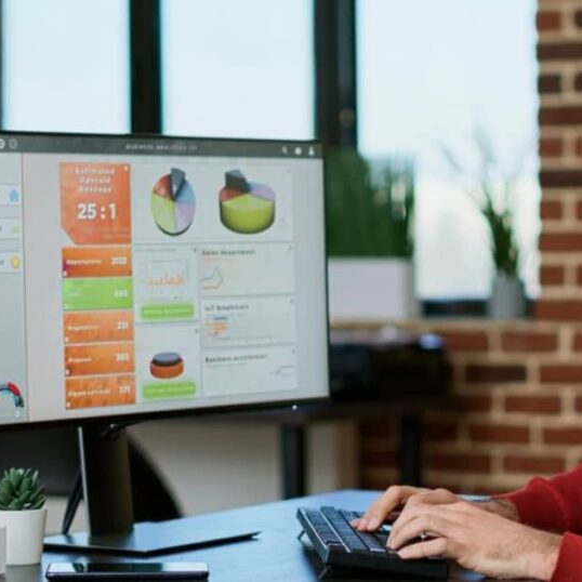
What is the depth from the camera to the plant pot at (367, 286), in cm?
422.3
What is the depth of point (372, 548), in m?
1.814
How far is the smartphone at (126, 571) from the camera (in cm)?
183.7
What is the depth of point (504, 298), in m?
4.102
